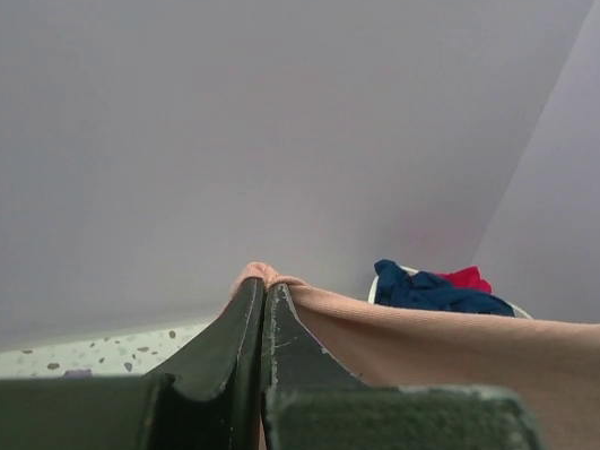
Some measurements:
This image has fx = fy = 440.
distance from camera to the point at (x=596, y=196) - 87 centimeters.
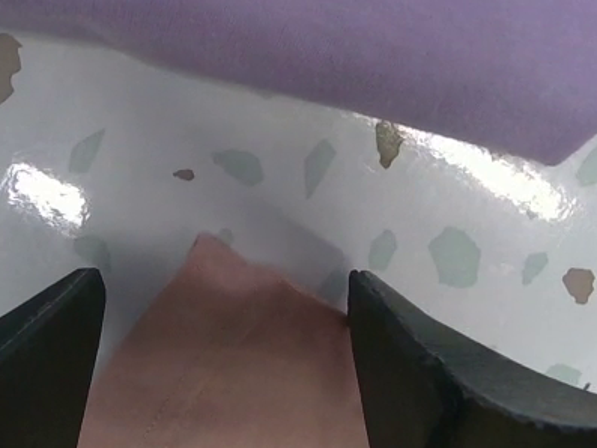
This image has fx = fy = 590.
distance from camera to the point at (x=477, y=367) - 9 centimeters.
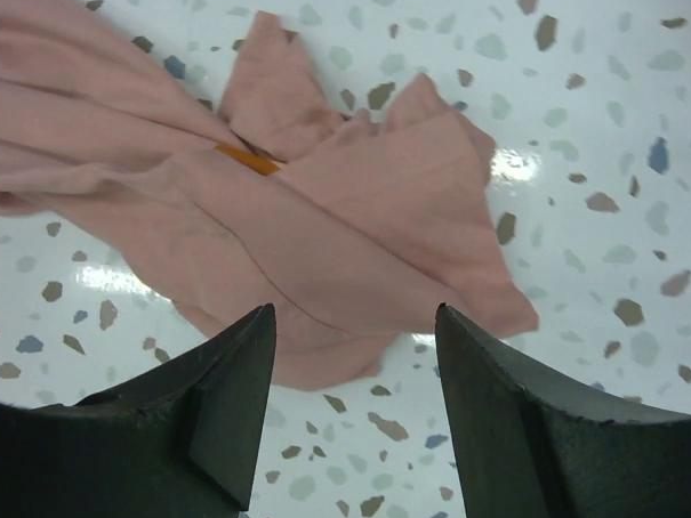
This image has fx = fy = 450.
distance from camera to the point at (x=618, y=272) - 28 centimeters.
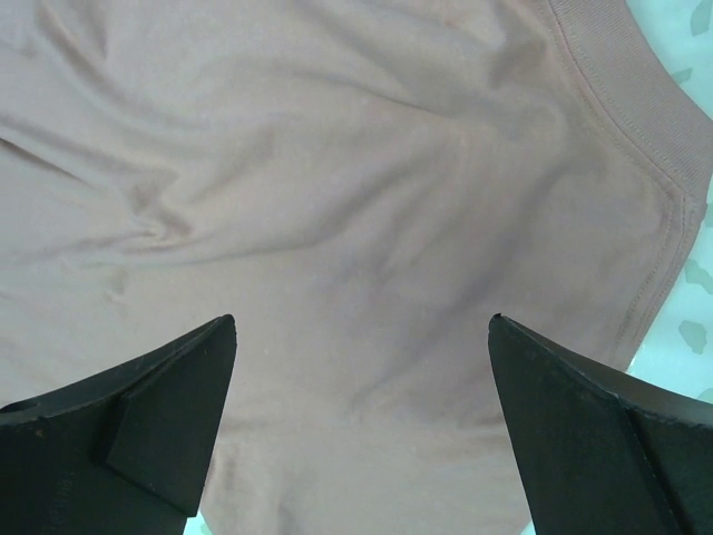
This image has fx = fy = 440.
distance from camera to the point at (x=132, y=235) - 26 centimeters.
